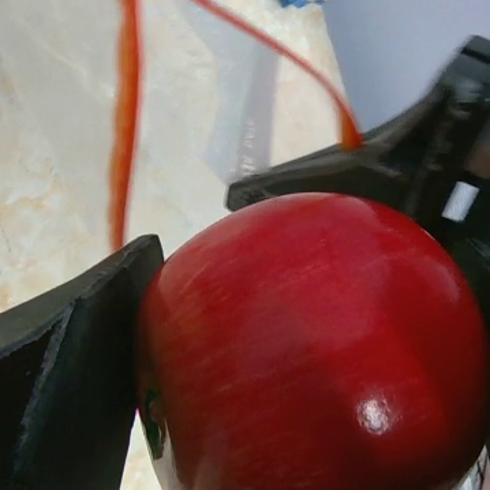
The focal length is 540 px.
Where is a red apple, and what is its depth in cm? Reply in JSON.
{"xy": [315, 366], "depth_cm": 8.7}
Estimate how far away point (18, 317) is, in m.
0.092
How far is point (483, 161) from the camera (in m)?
0.134
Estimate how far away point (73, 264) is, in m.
0.352
